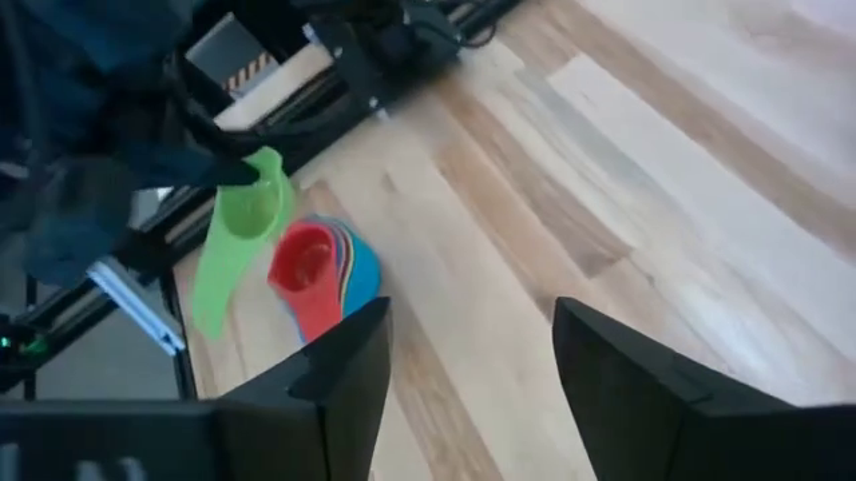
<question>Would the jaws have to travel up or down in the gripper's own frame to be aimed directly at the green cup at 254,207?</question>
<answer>down</answer>
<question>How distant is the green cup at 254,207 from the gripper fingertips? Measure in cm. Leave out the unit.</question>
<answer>21.6</answer>
